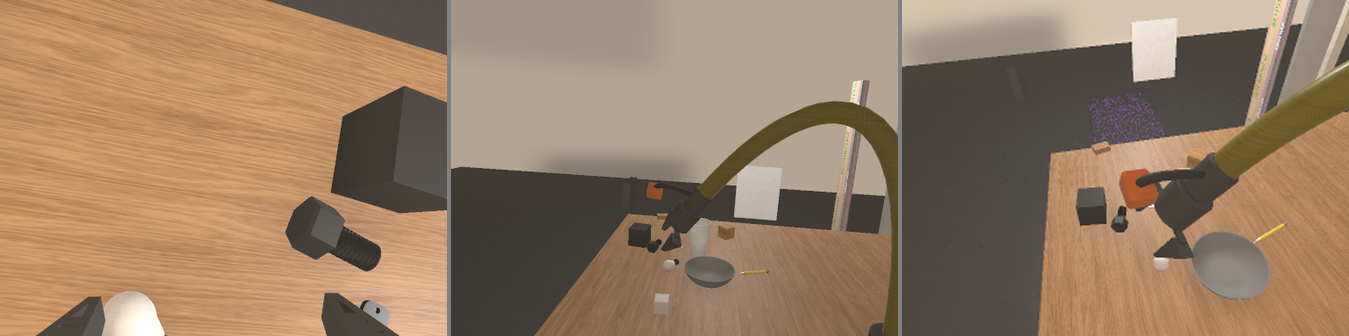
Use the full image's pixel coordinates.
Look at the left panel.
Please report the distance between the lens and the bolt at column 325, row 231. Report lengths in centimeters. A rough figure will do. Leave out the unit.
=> 21
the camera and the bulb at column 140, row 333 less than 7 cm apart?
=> no
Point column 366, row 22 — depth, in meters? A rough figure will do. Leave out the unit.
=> 1.41
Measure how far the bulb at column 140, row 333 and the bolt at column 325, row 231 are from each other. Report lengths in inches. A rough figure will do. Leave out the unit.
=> 5
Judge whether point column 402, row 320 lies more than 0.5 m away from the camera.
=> no
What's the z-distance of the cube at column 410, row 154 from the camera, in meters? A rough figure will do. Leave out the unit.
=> 0.21
